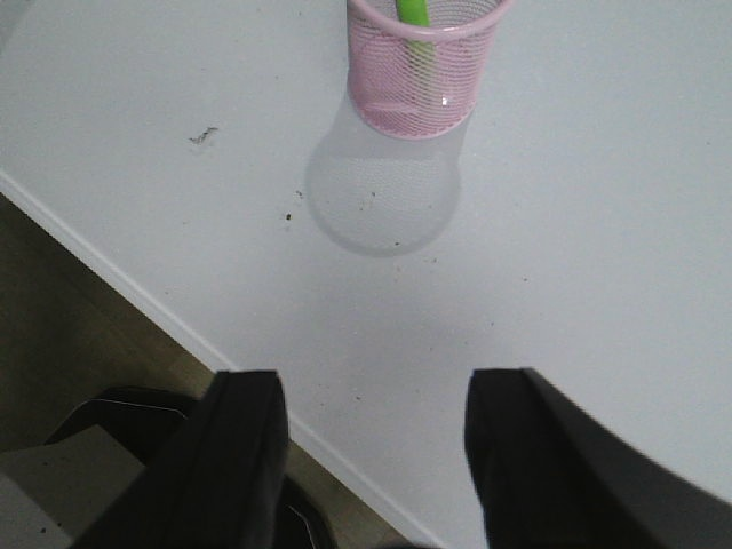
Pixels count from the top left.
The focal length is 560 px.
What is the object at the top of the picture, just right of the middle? A pink mesh cup
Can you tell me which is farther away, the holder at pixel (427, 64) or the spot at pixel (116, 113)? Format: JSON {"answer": "spot at pixel (116, 113)"}
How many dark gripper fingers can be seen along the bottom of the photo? Two
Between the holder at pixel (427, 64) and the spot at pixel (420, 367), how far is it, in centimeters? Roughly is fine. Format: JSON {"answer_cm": 16}
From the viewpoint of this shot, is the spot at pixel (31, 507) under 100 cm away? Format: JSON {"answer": true}
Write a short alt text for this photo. A robot gripper reaches over a white table where a pink mesh cup holds something green.
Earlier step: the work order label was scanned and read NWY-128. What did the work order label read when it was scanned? NWY-128
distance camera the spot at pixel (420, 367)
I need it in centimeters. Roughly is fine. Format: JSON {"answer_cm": 30}
